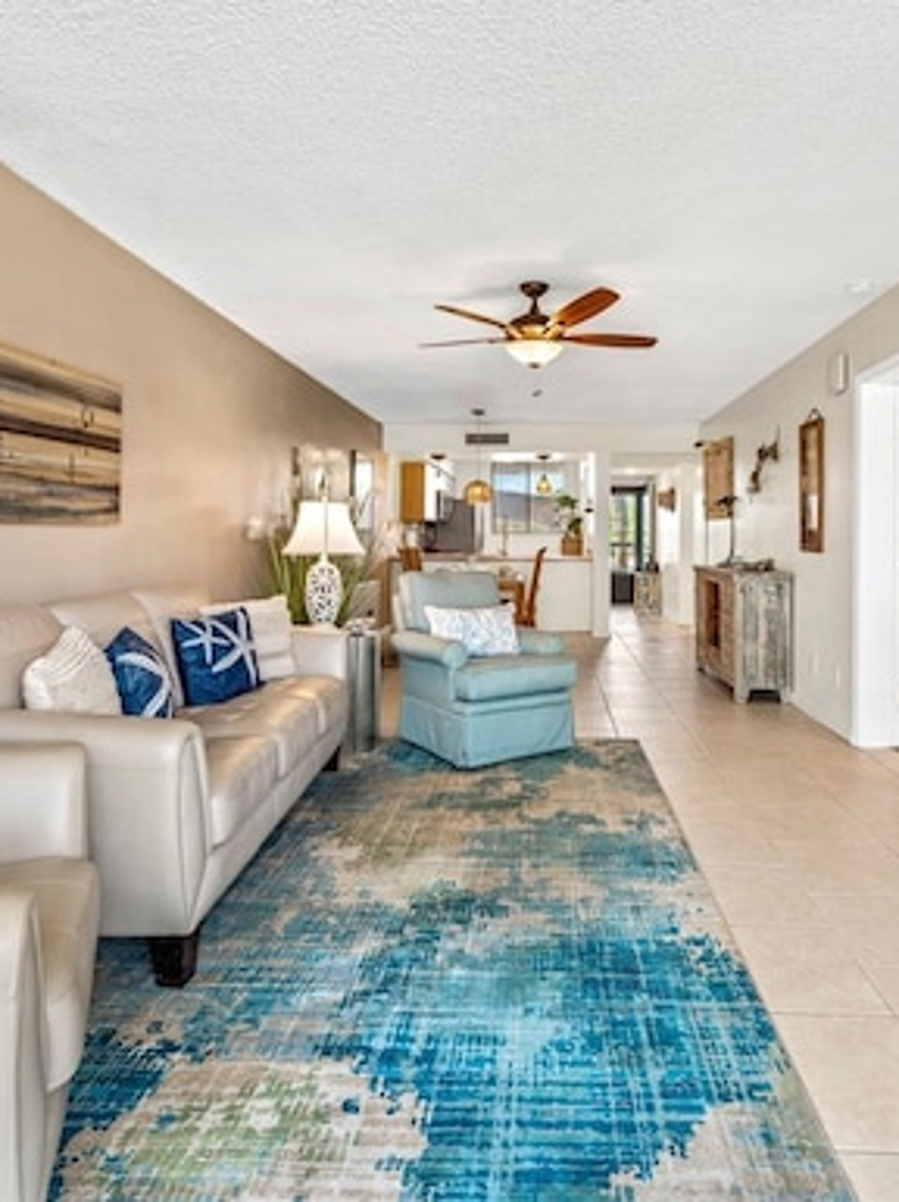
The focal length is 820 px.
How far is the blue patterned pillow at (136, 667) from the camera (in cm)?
269.3
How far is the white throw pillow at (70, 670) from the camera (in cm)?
242.4
